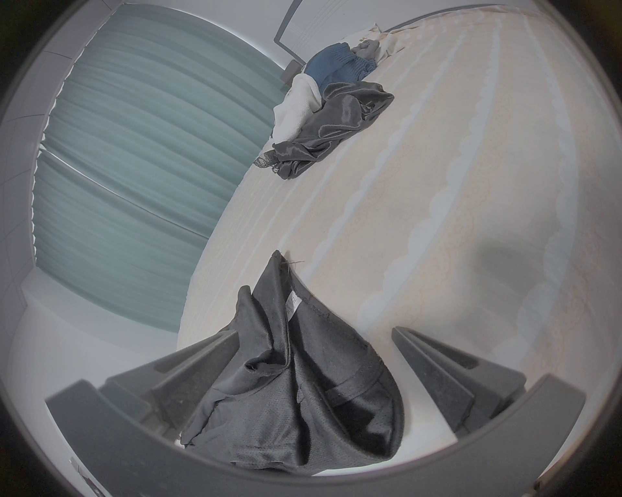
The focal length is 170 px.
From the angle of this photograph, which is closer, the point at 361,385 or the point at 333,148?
the point at 361,385

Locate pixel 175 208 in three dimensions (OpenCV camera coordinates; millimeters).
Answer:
(-1230, -369, 1257)

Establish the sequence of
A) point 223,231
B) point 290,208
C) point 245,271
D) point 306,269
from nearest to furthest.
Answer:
1. point 306,269
2. point 290,208
3. point 245,271
4. point 223,231

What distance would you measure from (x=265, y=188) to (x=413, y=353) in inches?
17.96

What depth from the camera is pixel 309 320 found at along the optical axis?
0.136 m

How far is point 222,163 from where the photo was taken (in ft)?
4.131

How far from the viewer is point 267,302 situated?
6.82 inches

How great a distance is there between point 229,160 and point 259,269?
143.7 cm

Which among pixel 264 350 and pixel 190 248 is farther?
pixel 190 248

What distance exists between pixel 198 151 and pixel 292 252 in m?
1.539

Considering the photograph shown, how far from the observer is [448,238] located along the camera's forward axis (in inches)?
3.21

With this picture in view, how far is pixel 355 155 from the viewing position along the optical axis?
0.600ft

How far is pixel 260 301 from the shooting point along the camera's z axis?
0.606 ft

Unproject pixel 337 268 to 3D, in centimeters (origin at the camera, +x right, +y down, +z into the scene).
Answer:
(2.2, 1.6, 14.0)

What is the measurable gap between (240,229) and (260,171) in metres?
0.299

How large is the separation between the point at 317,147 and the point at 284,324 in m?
0.247

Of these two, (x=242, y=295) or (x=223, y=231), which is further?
(x=223, y=231)

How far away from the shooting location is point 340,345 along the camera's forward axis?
0.344 ft

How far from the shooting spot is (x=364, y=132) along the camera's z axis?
0.188 metres

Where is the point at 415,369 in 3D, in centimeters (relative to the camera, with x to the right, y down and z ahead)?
(5.1, 5.9, 6.2)

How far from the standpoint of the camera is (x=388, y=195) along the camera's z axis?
0.127 metres

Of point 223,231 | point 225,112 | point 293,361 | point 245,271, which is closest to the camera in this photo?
point 293,361

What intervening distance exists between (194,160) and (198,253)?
909 millimetres
